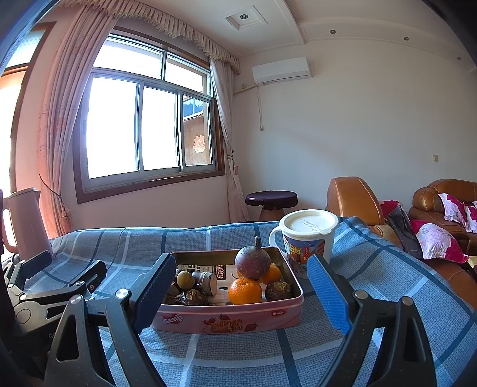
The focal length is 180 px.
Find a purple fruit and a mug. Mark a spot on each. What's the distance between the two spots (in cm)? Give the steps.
Purple fruit: pixel (252, 260), depth ~ 24.4 cm
Mug: pixel (317, 225), depth ~ 28.1 cm
Gap across the image ~ 11.7 cm
Depth gap = 28.1 - 24.4 = 3.7 cm
Total distance = sqrt(gap across the image**2 + depth gap**2) = sqrt(11.7**2 + 3.7**2) = 12.3 cm
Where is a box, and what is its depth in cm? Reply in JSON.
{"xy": [283, 313], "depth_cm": 17.9}
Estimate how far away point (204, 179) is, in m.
2.084
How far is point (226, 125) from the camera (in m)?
2.227
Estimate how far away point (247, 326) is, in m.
0.181
